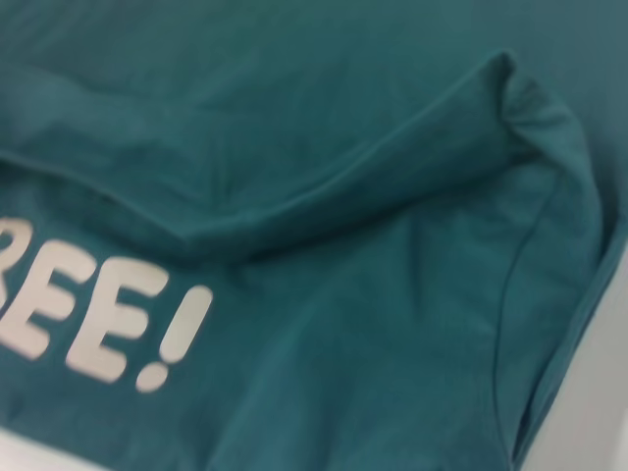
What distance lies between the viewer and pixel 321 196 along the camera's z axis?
0.956ft

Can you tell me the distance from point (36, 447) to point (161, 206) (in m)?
0.125

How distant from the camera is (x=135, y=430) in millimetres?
252

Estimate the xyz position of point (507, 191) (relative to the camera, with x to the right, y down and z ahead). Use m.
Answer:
(0.092, -0.023, 0.294)

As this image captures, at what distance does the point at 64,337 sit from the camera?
0.921ft

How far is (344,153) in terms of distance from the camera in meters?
0.314

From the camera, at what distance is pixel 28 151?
347mm

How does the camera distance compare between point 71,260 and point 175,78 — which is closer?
point 71,260

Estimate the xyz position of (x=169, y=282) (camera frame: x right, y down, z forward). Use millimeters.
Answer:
(-73, 21, 289)

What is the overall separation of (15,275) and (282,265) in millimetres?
136

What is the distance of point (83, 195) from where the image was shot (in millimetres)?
324

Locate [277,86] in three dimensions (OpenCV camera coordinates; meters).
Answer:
(-0.025, -0.089, 0.349)

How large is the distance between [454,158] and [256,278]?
11.5 cm

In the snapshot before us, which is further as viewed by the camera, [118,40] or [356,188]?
[118,40]

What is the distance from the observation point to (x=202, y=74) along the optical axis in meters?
0.364

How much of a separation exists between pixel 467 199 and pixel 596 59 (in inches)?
4.41

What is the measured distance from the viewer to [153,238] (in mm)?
301

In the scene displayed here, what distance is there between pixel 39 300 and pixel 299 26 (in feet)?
0.721

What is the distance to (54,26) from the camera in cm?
41.1

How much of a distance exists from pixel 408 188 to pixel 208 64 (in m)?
0.157

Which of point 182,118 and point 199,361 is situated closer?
point 199,361
